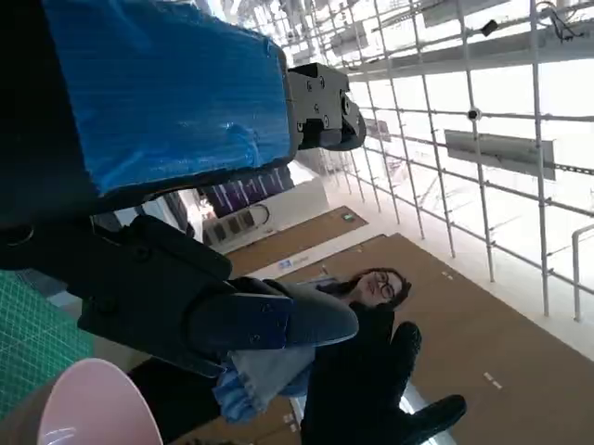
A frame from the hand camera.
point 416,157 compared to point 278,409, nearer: point 278,409
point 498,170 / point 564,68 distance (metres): 0.92
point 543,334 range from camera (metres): 2.26
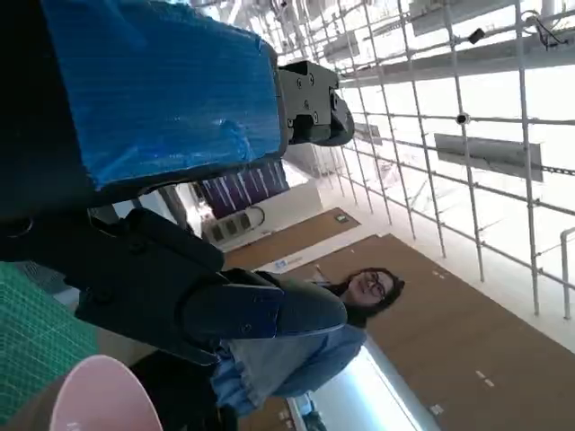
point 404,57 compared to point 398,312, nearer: point 398,312
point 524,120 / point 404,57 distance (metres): 1.38
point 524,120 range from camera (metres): 2.45
